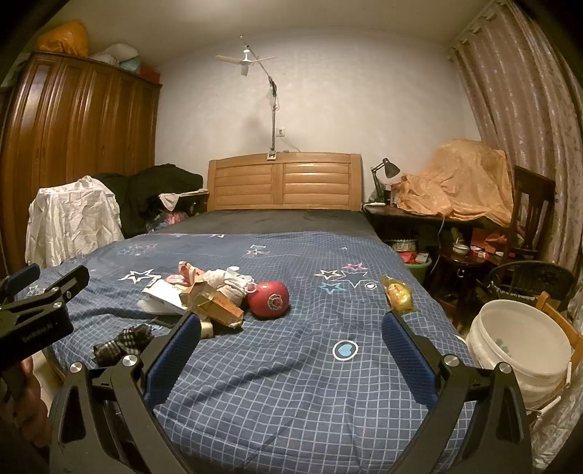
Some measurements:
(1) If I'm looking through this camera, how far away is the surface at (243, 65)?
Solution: Somewhere near 1189 mm.
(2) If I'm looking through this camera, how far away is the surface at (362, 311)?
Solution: Somewhere near 389 mm.
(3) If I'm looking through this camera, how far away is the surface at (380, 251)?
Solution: Somewhere near 799 mm.
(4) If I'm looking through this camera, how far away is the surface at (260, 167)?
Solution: Somewhere near 1982 mm.
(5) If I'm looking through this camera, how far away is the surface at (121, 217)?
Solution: Somewhere near 1406 mm.
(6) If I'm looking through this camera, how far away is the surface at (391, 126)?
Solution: Somewhere near 1693 mm.
